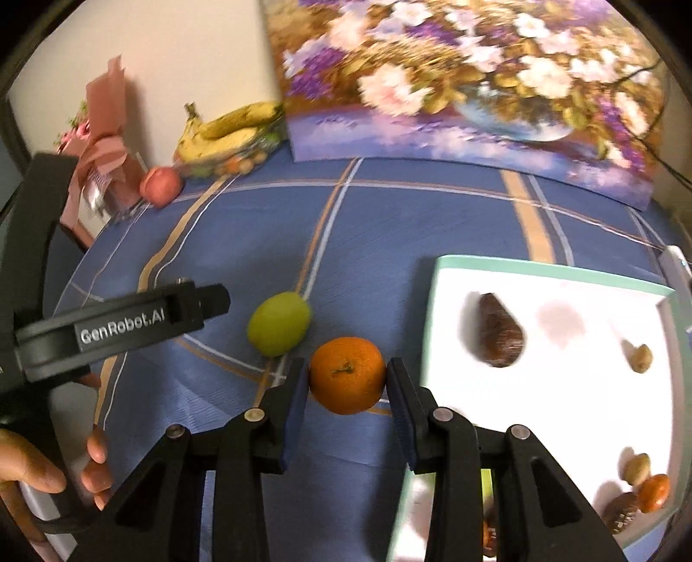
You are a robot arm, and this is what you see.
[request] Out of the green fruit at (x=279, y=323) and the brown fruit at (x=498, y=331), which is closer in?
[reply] The brown fruit, by the look of it.
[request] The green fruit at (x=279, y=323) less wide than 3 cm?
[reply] nope
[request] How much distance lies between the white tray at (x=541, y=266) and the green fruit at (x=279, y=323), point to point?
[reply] Estimated: 19.7 cm.
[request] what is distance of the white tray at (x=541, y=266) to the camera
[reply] Around 16.0 cm.
